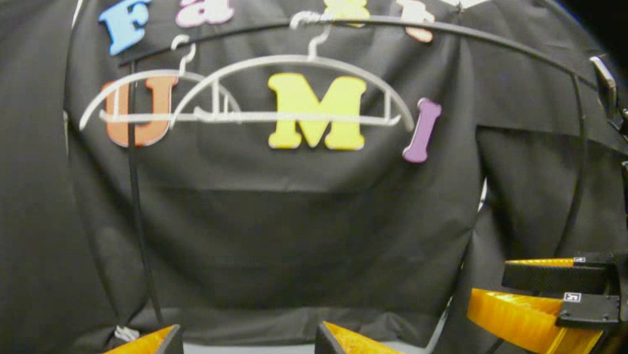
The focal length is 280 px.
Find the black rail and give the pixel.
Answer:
(474, 35)

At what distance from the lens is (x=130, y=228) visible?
825 millimetres

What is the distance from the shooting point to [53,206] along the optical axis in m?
0.598

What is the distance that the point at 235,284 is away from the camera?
0.912 metres

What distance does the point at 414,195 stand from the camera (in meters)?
1.002

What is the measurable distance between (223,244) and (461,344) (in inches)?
44.26

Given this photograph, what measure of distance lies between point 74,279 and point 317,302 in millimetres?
977

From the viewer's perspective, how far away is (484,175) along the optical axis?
97.7 cm

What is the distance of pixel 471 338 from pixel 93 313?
1.594 m

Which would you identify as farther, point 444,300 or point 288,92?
point 444,300

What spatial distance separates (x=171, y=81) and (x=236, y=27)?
0.306 meters

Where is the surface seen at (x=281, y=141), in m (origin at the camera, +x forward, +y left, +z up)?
(0.875, 0.102, 0.131)

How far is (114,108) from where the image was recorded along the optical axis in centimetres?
73.7

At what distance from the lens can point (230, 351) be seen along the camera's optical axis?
85.2 cm

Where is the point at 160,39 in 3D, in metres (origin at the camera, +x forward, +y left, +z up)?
(0.721, 0.482, 0.572)

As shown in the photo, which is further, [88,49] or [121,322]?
[121,322]

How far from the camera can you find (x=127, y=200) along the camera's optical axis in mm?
803
